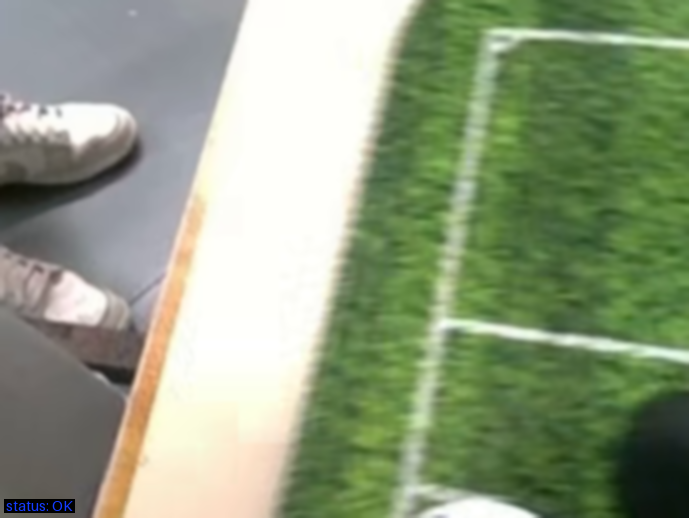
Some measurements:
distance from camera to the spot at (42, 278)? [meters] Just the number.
0.858
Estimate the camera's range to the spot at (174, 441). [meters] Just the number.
0.132
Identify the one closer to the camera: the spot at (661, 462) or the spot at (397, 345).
spot at (661, 462)
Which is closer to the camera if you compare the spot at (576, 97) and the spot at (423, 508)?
spot at (423, 508)
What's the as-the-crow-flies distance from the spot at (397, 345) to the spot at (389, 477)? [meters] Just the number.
0.017
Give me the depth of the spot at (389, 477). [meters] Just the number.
0.117
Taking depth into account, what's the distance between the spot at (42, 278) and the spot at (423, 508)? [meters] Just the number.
0.791
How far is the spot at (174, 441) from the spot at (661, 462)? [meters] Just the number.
0.065
